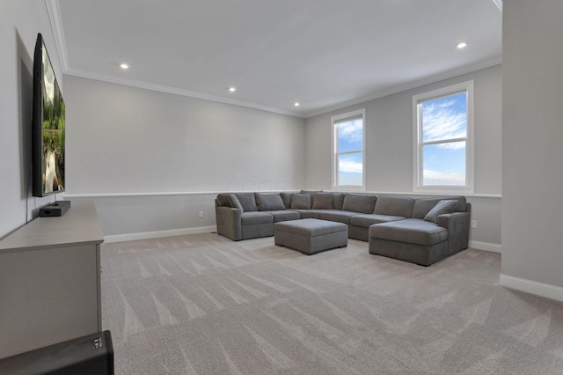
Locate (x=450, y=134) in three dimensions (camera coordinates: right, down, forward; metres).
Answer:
(2.83, -0.89, 4.57)

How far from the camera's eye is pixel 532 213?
2506 millimetres

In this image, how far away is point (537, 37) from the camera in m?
2.46

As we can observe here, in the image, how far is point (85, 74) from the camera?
4391mm

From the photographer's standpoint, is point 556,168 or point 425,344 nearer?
point 425,344

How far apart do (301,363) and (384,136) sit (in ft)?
15.9

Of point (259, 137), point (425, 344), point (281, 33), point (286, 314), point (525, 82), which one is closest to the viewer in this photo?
point (425, 344)

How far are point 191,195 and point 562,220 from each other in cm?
524

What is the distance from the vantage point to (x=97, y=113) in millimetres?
4543

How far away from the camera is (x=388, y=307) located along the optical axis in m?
2.26

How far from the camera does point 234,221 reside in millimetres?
4801

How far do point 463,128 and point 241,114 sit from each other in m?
4.29

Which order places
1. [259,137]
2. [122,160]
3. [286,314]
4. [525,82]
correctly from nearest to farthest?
[286,314]
[525,82]
[122,160]
[259,137]

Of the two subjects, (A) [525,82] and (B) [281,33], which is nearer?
(A) [525,82]

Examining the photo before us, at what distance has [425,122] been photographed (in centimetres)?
493

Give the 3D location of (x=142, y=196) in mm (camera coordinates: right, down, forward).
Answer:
(-2489, 166, 4918)

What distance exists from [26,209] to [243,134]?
15.2 ft

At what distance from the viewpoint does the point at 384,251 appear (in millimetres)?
3754

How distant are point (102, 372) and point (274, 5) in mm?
3160

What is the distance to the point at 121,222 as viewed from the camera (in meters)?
4.71

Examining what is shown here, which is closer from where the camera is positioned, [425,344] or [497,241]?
[425,344]

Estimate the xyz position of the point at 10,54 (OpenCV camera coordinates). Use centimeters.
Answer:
(-154, -76, 156)

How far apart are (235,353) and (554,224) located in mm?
2848
